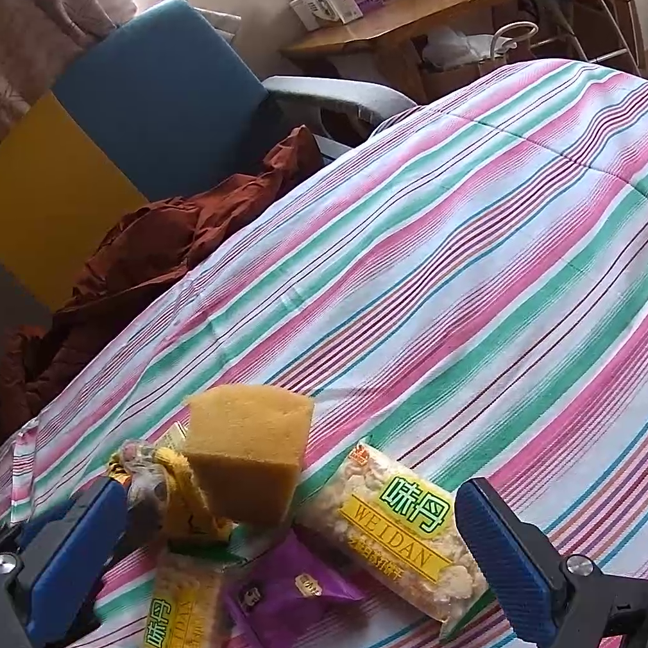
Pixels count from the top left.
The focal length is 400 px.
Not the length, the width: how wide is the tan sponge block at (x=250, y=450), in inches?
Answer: 2.0 in.
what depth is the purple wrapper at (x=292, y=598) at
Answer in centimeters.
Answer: 15.6 cm.
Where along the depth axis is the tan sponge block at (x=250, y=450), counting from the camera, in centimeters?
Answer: 15.7 cm.
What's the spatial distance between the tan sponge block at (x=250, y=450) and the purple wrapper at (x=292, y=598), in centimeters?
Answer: 7.3 cm.
